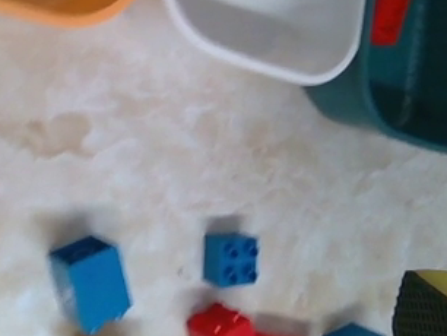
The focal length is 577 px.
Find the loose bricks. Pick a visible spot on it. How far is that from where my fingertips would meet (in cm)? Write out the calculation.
Where the fingertips would meet: at (145, 294), depth ~ 9.4 cm
Loose bricks: at (89, 279), depth ~ 31.3 cm
Ahead = object depth - fingertip depth = 31.3 - 9.4 = 21.9 cm
Right of the fingertips ~ -2.9 cm
Down from the fingertips ~ 7.2 cm
Straight-line distance = sqrt(ahead**2 + right**2 + down**2) = sqrt(21.9**2 + (-2.9)**2 + 7.2**2) = 23.2 cm
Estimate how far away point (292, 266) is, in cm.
43.3
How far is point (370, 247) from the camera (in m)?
0.478
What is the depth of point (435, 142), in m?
0.433
